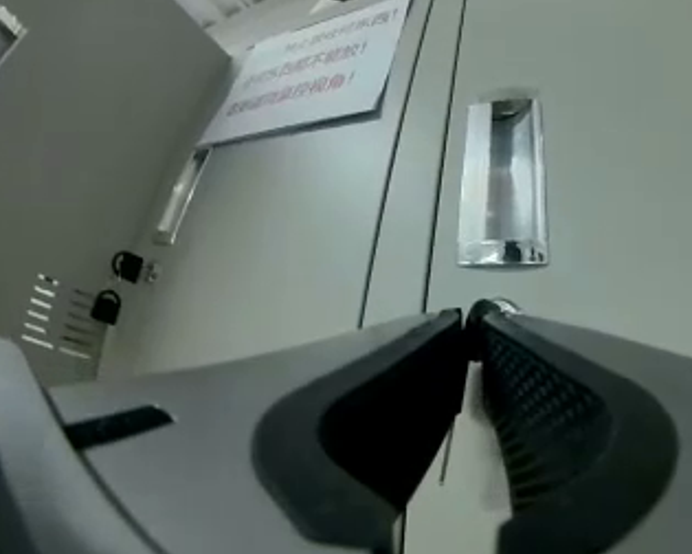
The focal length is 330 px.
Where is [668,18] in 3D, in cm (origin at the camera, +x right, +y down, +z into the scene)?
(18.9, -14.6, 9.3)

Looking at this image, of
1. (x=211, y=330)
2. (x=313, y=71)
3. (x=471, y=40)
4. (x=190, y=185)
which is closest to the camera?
(x=471, y=40)

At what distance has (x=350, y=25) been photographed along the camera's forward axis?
0.26 m

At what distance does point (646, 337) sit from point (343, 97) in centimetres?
24.0

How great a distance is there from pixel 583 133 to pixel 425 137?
0.09 meters

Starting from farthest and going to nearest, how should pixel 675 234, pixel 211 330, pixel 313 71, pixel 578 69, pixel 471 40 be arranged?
pixel 313 71 → pixel 211 330 → pixel 471 40 → pixel 578 69 → pixel 675 234

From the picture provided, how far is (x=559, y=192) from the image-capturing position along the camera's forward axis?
0.13 m

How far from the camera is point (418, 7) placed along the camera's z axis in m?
0.22

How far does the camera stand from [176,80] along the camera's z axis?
1.163 ft

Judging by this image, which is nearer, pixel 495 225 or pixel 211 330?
pixel 495 225

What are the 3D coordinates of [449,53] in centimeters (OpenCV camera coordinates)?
(6.3, -15.1, 18.6)

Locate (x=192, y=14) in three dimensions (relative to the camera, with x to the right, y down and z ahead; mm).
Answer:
(-1047, -1400, 1624)

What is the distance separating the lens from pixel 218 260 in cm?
25.8

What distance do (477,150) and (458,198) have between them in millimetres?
30

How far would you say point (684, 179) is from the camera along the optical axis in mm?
92

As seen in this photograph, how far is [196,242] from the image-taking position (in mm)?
282

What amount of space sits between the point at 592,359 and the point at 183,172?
36.6 cm

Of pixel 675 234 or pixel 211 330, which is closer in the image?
pixel 675 234

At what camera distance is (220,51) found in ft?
1.26

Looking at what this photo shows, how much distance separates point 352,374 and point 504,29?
8.90 inches

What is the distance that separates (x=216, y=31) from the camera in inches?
62.76

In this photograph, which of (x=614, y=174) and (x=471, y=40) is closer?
(x=614, y=174)

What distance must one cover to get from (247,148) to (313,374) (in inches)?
9.86
